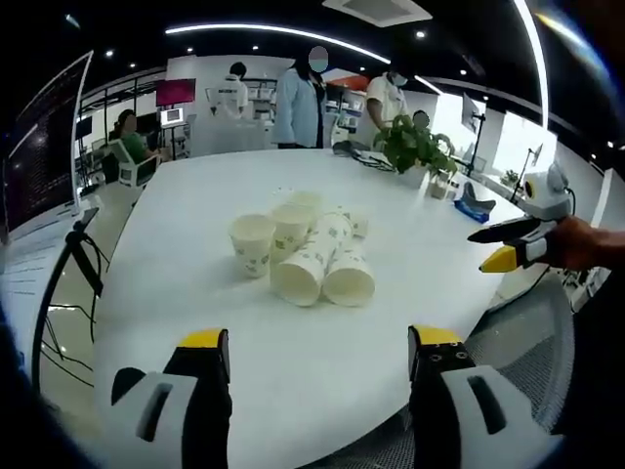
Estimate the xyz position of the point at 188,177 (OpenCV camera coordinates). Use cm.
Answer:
(-49.9, -21.7, 66.8)

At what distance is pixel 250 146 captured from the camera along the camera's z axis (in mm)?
1029

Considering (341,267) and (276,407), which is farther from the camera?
(341,267)

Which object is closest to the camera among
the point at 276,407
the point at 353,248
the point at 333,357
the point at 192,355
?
the point at 192,355

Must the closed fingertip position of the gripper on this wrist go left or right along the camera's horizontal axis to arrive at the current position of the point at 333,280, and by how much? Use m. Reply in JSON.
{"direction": "right", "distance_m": 0.025}

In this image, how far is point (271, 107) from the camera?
388.7cm

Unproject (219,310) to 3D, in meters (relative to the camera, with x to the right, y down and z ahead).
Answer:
(-0.142, 0.111, 0.259)

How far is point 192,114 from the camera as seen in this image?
310.7 centimetres

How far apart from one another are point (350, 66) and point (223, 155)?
5232 mm

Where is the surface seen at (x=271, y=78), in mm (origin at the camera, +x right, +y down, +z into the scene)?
(-1109, -3754, 3895)

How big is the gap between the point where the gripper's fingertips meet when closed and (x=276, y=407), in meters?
0.152

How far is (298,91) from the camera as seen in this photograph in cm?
124.8

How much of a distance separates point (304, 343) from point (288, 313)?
53mm

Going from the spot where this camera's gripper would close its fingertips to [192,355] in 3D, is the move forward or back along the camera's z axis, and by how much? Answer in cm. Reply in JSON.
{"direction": "back", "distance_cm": 5.5}

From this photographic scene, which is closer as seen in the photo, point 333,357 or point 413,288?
point 333,357

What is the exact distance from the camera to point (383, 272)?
372mm

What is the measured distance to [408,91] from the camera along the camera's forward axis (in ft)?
14.669

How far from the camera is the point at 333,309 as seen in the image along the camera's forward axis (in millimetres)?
292

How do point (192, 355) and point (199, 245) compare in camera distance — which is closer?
point (192, 355)

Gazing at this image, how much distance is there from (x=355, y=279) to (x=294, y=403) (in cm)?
18.1

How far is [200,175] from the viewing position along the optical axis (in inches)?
27.01

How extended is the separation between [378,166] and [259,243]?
0.964 m

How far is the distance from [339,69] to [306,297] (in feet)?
19.797

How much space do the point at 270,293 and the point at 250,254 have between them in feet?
0.222

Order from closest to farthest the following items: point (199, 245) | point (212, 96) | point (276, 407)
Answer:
point (276, 407), point (199, 245), point (212, 96)

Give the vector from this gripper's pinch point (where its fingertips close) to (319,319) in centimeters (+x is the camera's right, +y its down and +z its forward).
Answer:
(0.6, 7.1, 15.1)

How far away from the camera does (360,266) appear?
27.7 centimetres
